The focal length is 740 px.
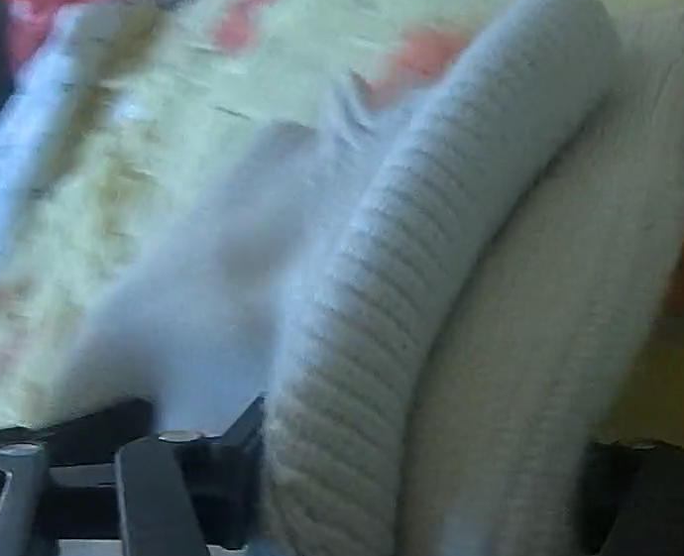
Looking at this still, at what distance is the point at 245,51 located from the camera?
0.57 m

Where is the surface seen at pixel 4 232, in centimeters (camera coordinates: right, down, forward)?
(-35.5, -4.4, 71.9)

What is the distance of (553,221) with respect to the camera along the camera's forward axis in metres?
0.11

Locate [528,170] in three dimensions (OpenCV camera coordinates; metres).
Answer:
(0.030, -0.017, 0.114)

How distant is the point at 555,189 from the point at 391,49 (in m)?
0.31

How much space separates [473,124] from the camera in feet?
0.37

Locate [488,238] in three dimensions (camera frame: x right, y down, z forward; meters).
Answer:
(0.023, -0.006, 0.113)

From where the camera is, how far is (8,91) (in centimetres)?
114.2

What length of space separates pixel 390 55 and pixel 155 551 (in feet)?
1.19

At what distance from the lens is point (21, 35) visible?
1.10 m

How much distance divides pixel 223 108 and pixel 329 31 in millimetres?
105

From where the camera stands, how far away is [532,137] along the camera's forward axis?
114mm

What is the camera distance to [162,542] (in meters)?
0.07

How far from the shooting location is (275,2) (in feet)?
1.91

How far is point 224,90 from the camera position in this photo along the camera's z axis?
55.0cm

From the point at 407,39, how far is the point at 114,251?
0.28 meters
